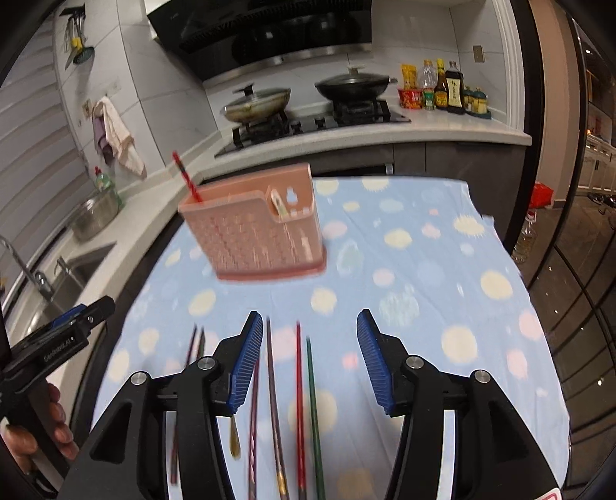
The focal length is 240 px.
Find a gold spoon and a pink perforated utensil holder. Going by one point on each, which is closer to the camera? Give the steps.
Gold spoon: at (235, 435), depth: about 19.9 cm
Pink perforated utensil holder: at (254, 231), depth: about 30.2 cm
Compare the depths: 19.9 < 30.2
Answer: gold spoon
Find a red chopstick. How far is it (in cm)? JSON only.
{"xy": [187, 180], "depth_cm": 32.1}
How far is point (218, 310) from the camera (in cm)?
33.7
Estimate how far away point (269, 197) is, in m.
0.326
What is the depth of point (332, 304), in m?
0.308
